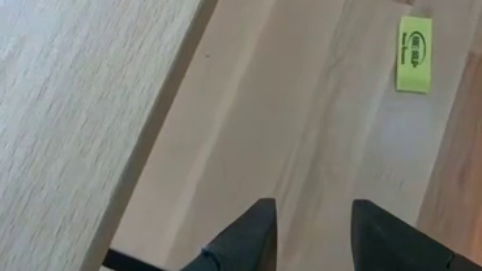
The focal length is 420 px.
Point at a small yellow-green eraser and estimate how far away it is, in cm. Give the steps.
Location: (417, 26)
Opposite edges: (398, 54), (431, 55)
Size in the image = √((431 - 398)² + (55 - 54)²) = 33 px
Physical size ≈ 2.1 cm
Distance = focal length · physical size / size in the image = 420 · 2.1 / 33 = 26.7 cm
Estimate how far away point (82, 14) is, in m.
0.14
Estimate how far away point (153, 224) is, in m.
0.26
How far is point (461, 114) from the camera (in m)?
0.27
